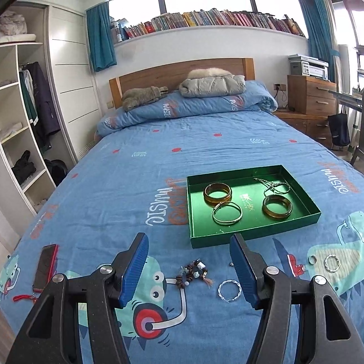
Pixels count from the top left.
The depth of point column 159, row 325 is 21.1 cm.
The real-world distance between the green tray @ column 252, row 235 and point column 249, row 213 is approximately 7.8 cm.
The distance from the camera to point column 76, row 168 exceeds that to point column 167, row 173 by 28.1 cm.
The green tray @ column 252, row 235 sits 30.6 cm from the camera.
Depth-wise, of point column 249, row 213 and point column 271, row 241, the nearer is point column 271, row 241.
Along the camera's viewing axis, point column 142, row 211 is 44.6 cm out.
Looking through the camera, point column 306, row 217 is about 28.9 cm away.
